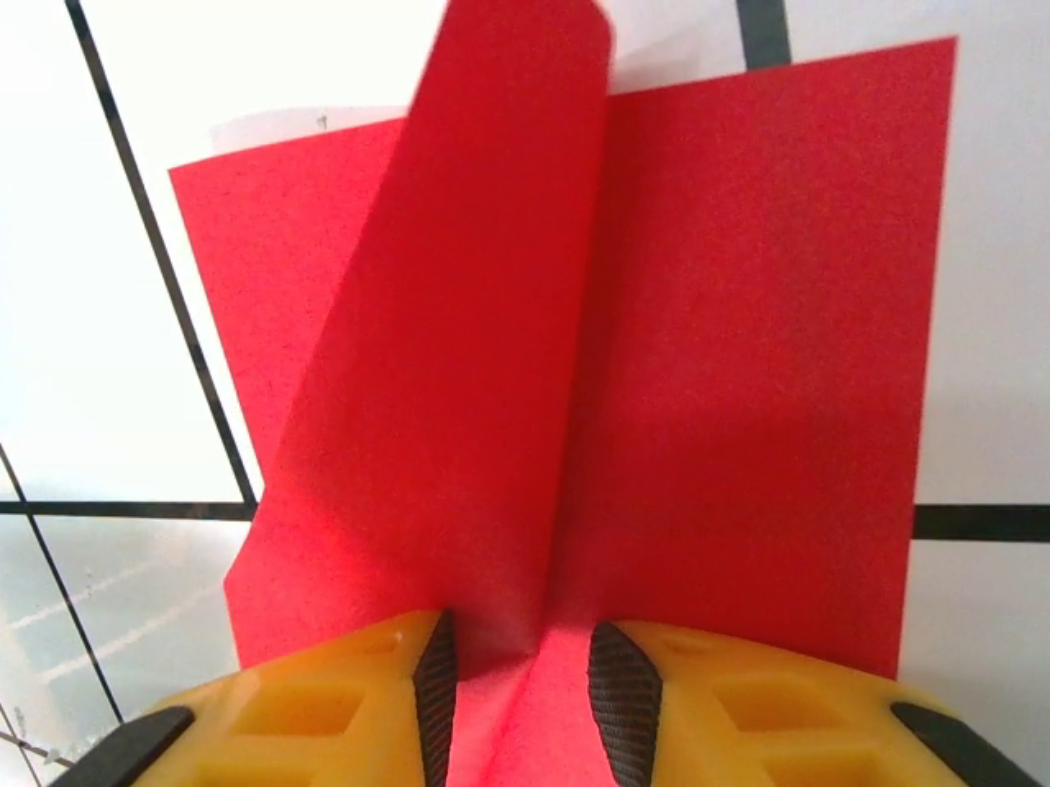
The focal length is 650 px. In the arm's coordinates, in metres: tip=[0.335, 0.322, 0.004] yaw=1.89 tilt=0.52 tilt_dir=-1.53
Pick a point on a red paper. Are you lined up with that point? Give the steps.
Red paper: at (691, 459)
Going straight down, the gripper lands at: (538, 639)
Offset right in the image: about 0.020 m
Offset up in the image: about 0.032 m
Image right, in the arm's axes = (cos(yaw), sin(yaw)) = (cos(1.89), sin(1.89)) = (-0.314, 0.949)
Image up, in the arm's axes = (-sin(yaw), cos(yaw)) = (-0.949, -0.314)
Move = offset right * image right + offset up * image up = 0.020 * (-0.314, 0.949) + 0.032 * (-0.949, -0.314) = (-0.037, 0.009) m
Goal = tip + move = (0.335, 0.322) + (-0.037, 0.009) = (0.298, 0.331) m
Distance to move = sqrt((-0.037)^2 + 0.009^2) = 0.038 m
Lined up (within 0.02 m)? 0.038 >= 0.02, so no
